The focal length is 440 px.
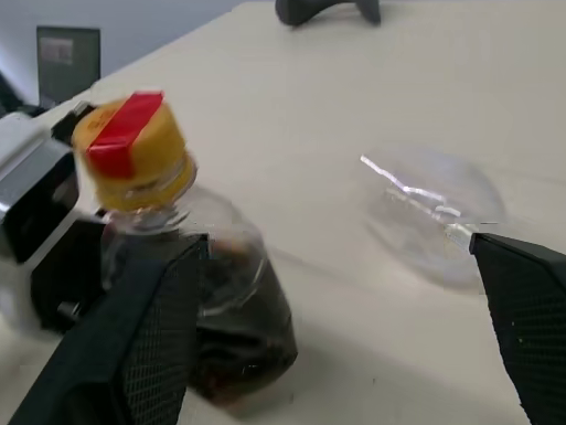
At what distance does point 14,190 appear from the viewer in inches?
5.99

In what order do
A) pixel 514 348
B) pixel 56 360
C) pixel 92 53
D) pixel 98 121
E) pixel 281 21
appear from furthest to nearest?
pixel 92 53
pixel 281 21
pixel 98 121
pixel 514 348
pixel 56 360

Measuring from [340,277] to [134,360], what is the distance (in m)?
0.237

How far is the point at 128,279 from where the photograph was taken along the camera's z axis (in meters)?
0.074

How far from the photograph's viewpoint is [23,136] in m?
0.163

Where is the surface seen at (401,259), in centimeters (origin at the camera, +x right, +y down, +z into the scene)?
(7.8, 3.1, 28.6)

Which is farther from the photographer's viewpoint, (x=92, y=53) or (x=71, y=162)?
(x=92, y=53)

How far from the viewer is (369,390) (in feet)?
0.741

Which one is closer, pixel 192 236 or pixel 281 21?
pixel 192 236

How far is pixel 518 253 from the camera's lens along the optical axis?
3.27 inches

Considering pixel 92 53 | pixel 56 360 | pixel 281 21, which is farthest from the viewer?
pixel 92 53

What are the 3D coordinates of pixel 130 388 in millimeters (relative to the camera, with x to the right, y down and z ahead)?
(-21, 24, 61)

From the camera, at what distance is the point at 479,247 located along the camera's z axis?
100mm

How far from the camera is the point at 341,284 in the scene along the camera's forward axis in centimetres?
28.5

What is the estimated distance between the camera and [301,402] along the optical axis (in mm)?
231

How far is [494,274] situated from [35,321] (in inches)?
7.38

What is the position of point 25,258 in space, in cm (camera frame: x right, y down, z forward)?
(-9.9, 1.8, 17.0)

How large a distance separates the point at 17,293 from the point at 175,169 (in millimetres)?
98

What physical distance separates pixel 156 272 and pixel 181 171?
0.240 feet

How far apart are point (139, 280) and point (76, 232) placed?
0.452ft

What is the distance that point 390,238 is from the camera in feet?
0.990

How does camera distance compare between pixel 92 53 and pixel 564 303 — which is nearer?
pixel 564 303

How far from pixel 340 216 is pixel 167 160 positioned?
0.696 ft
